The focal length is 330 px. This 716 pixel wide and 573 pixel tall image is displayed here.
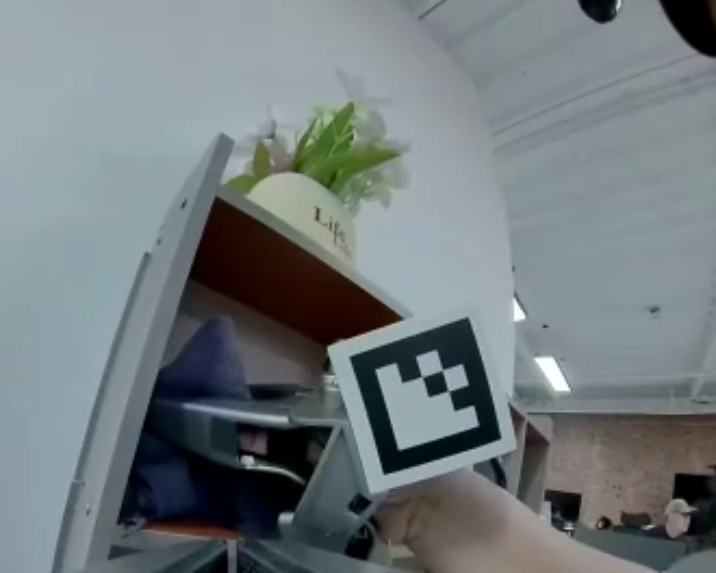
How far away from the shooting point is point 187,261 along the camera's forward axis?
6.67 inches

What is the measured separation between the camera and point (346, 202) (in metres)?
0.361

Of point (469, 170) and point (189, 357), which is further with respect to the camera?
point (469, 170)

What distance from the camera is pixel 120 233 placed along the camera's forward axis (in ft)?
0.853

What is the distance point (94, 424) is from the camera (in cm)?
18.8

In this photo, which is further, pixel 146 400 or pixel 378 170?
pixel 378 170

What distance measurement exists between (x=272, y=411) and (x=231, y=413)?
2.1 centimetres

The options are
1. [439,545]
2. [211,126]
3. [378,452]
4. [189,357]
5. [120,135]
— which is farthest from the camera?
[211,126]

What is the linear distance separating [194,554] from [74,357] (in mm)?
230

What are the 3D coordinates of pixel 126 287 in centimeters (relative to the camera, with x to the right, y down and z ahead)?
(-20.4, -1.0, 25.0)

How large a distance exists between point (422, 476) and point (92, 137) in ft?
1.304

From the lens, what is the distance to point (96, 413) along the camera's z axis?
0.192 m

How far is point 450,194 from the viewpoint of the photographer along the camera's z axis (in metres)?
0.867

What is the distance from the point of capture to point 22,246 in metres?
0.189

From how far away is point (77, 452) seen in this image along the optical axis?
6.80 inches

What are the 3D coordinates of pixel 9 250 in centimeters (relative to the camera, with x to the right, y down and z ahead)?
(-27.8, -5.4, 17.9)

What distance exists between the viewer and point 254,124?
17.11 inches

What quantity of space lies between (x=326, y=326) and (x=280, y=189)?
152 mm

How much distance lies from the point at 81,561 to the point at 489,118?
7.273ft

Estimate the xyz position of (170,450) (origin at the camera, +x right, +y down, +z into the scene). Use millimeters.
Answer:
(-103, 92, 148)

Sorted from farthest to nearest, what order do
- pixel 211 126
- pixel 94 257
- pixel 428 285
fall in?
pixel 428 285
pixel 211 126
pixel 94 257

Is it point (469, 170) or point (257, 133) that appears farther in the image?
point (469, 170)

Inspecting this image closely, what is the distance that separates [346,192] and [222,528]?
308 mm
